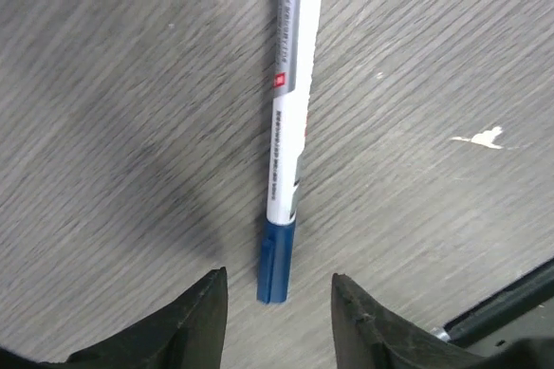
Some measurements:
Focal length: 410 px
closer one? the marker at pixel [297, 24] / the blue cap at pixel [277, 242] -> The marker is closer to the camera.
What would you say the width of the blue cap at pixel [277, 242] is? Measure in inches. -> Best guess: 0.4 inches.
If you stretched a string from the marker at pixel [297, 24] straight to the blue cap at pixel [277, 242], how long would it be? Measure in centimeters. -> I'd say 7.1 centimeters.
